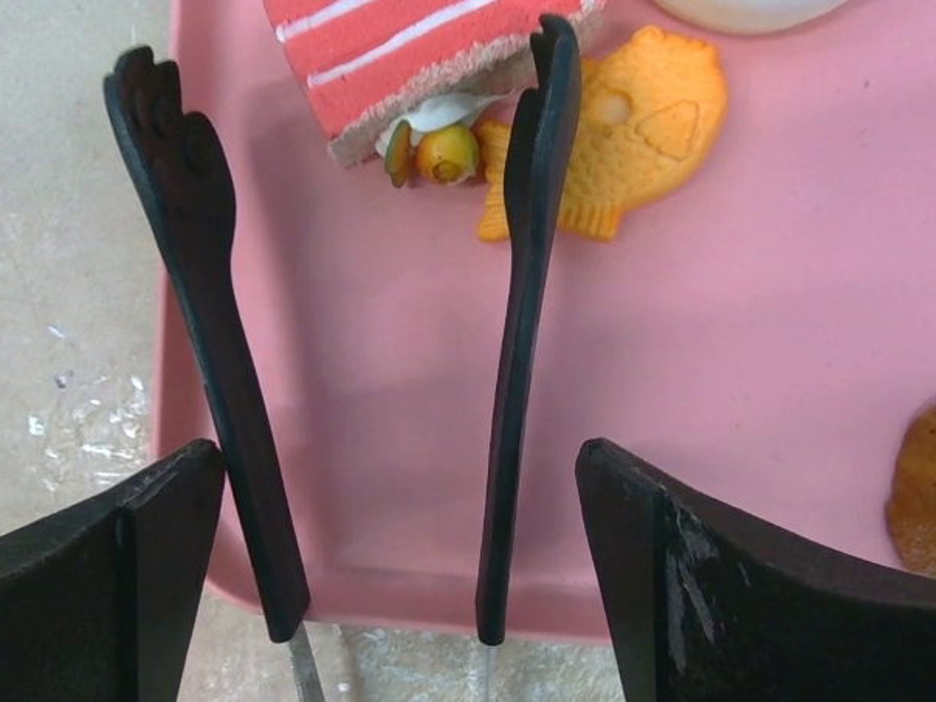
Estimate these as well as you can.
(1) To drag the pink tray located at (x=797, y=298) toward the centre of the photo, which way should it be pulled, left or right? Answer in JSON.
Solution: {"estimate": "left"}
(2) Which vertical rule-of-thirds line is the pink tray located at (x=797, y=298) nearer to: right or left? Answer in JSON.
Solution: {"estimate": "right"}
